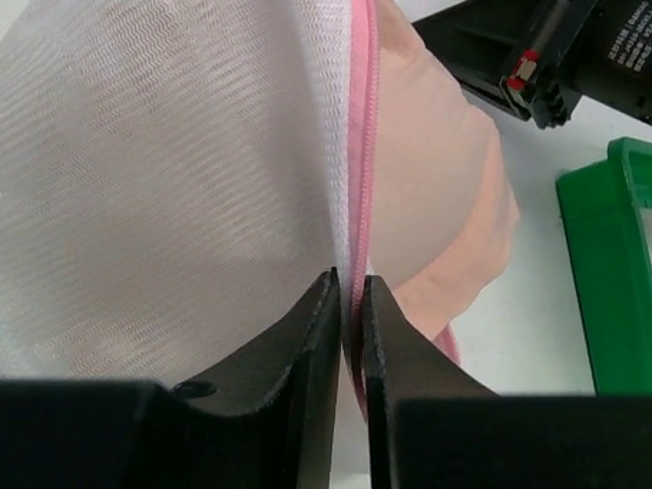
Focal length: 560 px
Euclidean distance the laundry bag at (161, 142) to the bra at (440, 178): 8.7 cm
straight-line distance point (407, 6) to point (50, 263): 27.4 cm
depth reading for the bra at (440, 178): 18.1 cm
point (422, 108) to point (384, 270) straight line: 5.3 cm
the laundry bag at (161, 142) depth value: 14.6 cm
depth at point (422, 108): 17.3 cm
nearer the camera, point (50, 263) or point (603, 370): point (50, 263)
